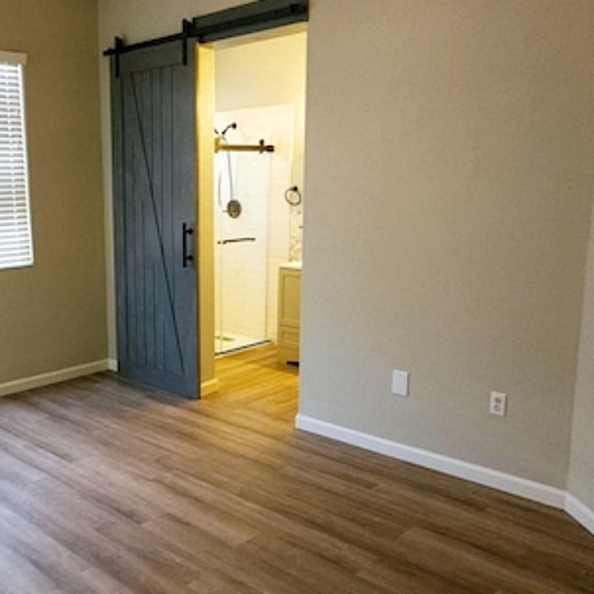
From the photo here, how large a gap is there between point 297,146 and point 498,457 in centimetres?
333

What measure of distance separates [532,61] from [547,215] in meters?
0.65

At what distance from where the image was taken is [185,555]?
7.97 ft

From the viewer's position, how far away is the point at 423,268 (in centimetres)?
332

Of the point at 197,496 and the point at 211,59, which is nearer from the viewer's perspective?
the point at 197,496

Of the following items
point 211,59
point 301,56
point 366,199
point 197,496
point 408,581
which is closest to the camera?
point 408,581

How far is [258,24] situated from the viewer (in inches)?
145

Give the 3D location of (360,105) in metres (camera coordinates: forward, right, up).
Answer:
(3.41, 0.29, 0.98)

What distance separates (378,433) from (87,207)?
2698 mm

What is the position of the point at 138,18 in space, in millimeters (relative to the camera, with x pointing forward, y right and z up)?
(4316, -1121, 1936)

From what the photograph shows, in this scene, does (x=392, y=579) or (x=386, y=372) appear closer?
(x=392, y=579)

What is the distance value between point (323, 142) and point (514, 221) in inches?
42.2

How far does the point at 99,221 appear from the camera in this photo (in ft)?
15.6

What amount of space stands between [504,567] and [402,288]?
4.49 feet

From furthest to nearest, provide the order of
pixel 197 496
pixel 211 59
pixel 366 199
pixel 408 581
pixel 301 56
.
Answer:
pixel 301 56
pixel 211 59
pixel 366 199
pixel 197 496
pixel 408 581

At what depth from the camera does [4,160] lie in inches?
160

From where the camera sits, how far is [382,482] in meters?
3.22

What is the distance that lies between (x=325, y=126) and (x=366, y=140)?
0.87 ft

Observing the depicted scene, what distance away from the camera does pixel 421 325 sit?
3.36 m

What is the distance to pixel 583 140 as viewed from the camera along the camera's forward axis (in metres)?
2.88

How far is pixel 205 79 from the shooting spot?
4.10m

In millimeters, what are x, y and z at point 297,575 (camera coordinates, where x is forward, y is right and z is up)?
(2383, -14, -1038)

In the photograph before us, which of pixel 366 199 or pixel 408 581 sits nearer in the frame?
pixel 408 581
